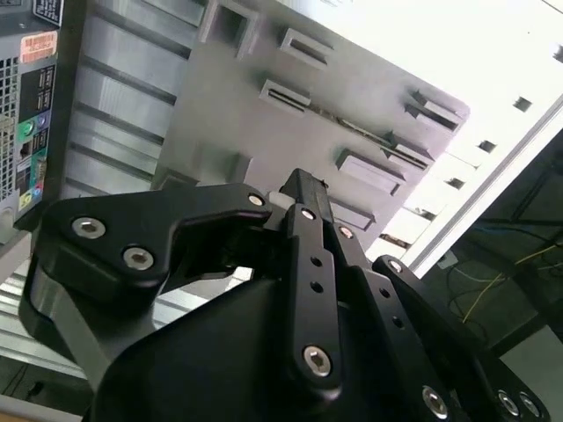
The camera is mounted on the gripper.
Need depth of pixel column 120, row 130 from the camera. The depth is 30.1 centimeters.
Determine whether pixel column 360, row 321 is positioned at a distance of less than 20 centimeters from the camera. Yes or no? Yes.
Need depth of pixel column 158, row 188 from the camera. Maybe 32.5 centimeters.
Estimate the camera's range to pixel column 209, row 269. 11.0 centimeters or so.
